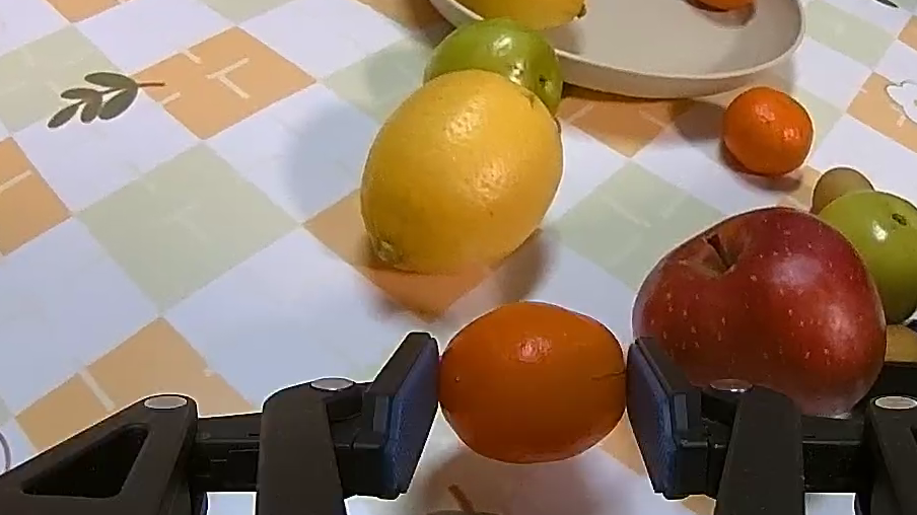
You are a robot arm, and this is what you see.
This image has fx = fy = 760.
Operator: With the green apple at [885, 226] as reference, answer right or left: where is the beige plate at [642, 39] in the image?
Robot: left
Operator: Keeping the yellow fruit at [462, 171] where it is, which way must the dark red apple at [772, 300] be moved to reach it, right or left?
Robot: left
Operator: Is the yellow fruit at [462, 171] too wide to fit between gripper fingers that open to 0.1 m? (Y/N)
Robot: N
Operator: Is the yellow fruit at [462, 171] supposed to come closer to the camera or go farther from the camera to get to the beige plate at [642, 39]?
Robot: farther
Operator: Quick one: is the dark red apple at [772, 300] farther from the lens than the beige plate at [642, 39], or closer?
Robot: closer
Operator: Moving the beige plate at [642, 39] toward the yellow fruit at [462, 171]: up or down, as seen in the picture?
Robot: down
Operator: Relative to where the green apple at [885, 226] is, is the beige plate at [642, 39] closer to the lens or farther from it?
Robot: farther
